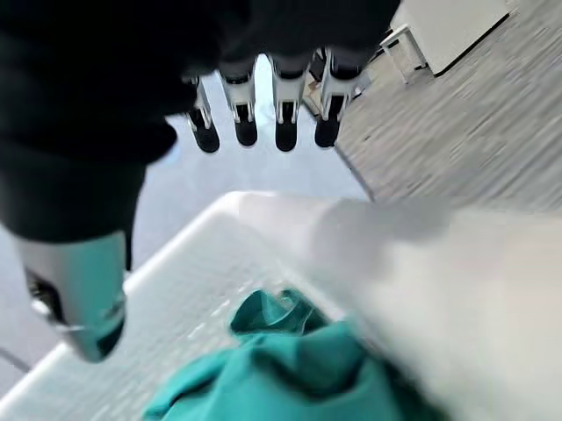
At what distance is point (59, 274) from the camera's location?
6.3 centimetres

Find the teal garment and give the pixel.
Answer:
(307, 368)

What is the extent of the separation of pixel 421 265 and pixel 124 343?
0.217 meters

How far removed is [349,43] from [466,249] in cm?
6.4

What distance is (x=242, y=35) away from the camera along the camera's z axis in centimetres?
6.4

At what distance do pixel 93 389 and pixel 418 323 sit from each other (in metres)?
0.246

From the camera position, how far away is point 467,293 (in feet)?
0.197

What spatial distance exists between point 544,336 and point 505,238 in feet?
0.076

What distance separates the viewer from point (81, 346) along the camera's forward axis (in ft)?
0.257

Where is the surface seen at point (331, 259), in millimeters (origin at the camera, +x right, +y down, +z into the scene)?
(22, 12, 94)

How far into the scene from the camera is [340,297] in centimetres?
9.0

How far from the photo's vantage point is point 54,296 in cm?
6.6

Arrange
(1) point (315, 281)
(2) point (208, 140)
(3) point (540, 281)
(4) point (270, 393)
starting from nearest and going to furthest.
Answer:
(3) point (540, 281), (4) point (270, 393), (1) point (315, 281), (2) point (208, 140)

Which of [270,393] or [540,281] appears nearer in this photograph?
[540,281]

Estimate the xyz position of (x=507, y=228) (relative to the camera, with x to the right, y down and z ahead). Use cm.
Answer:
(5.6, 0.1, 6.4)

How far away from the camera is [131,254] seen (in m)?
0.081

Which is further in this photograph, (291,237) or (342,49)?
(291,237)

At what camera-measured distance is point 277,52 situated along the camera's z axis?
7.8 cm
